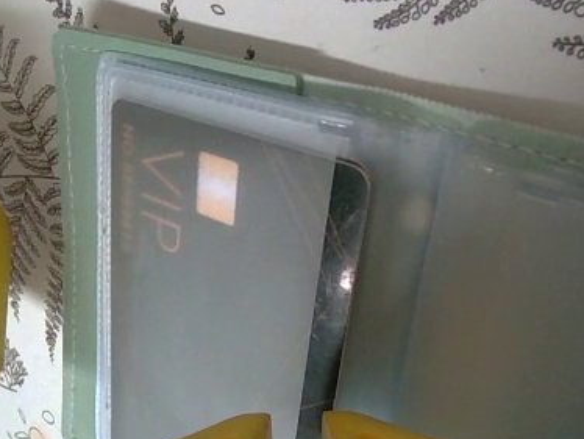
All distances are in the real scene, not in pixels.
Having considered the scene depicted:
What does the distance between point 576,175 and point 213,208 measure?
0.207 ft

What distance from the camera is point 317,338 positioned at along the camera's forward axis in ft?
0.345

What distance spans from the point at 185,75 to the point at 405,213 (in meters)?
0.050

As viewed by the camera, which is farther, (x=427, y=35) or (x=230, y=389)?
(x=230, y=389)

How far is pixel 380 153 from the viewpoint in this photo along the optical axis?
0.093m

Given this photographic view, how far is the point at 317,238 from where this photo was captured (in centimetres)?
10.2

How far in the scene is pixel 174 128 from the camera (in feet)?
0.386

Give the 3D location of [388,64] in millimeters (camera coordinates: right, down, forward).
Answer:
(14, -23, 89)

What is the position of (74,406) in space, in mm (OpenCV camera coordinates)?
(-59, 50, 164)

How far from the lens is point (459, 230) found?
0.287 feet

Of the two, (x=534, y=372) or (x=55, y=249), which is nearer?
(x=534, y=372)

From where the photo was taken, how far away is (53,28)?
13.6 cm

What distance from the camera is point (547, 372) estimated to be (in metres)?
0.084

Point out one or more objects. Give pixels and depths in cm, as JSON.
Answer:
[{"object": "card holder", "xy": [177, 61], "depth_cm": 11.4}, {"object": "credit card", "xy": [336, 271], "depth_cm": 10.1}]

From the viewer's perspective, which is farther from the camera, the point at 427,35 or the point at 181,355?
the point at 181,355

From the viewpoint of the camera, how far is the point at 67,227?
0.480 feet

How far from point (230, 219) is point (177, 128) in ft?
0.070

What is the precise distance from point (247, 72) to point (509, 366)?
0.063 meters
